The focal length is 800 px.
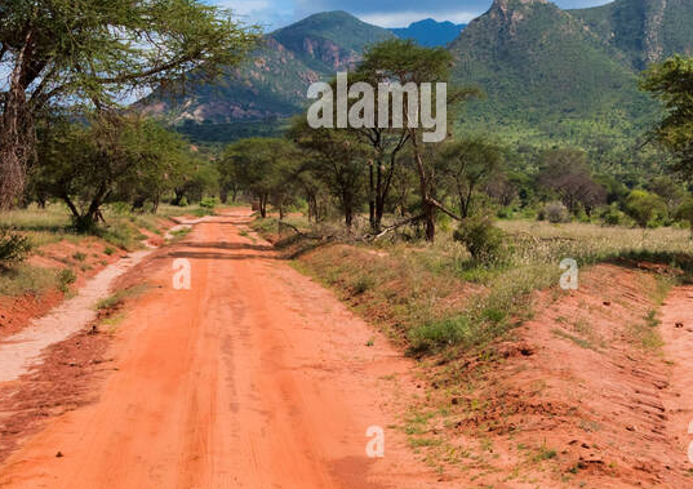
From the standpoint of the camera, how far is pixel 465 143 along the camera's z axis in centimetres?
4732

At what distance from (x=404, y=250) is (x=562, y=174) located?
162 feet

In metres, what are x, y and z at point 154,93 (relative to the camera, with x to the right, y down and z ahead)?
(-5.47, -4.36, 22.73)

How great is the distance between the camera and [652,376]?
13218mm

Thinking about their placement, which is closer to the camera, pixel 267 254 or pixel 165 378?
pixel 165 378

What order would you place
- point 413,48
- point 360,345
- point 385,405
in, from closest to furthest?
point 385,405, point 360,345, point 413,48

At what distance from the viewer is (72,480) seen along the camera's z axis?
8.17 metres

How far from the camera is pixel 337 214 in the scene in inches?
2164

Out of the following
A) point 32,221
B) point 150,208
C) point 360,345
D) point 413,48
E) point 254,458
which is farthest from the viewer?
point 150,208

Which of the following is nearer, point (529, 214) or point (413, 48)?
point (413, 48)

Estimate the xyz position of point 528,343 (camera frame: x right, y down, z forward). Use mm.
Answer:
(2965, 1574, 13033)

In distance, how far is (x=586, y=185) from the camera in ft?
241

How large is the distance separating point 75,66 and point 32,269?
257 inches

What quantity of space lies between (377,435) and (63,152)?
20971mm

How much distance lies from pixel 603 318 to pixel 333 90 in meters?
24.6

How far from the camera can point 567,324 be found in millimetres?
14916

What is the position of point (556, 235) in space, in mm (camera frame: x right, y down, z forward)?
(10540, -527, 39569)

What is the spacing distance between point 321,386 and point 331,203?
4298cm

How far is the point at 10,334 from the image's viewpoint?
17527mm

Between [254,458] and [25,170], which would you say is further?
[25,170]

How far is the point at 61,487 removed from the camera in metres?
7.99

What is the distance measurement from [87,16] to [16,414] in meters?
11.1

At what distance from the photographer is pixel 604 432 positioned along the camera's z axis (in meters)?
9.66
